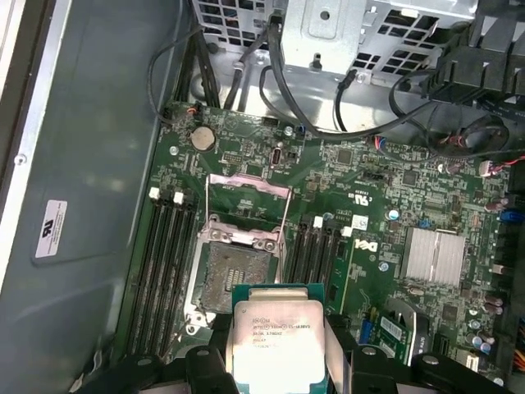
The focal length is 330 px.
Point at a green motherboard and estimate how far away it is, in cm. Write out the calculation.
Position in the image: (356, 205)
Edge pixels: (139, 229), (491, 289)
Apparent size = √((491 − 139)² + (289 − 229)²) = 357 px
Real size ≈ 30.2 cm
Depth = focal length × real size / apparent size = 330 × 30.2 / 357 = 27.9 cm
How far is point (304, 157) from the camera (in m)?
0.281
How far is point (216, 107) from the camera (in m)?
0.297
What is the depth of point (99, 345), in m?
0.260
